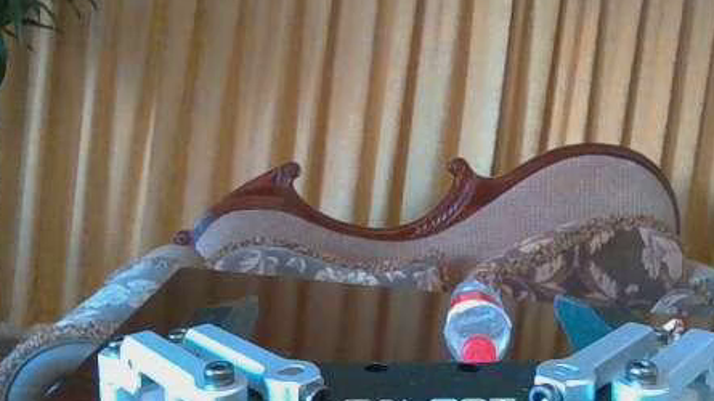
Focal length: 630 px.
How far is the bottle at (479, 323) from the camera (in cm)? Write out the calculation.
Real span: about 7.2 cm
Edges: (445, 317), (513, 329)
Span in the image = sqrt((513 - 445)^2 + (329 - 317)^2) = 69 px
Depth = focal length * real span / span in the image = 630 * 7.2 / 69 = 65.7 cm
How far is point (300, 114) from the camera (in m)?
2.60
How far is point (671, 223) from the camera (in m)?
2.17
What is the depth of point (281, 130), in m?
2.60
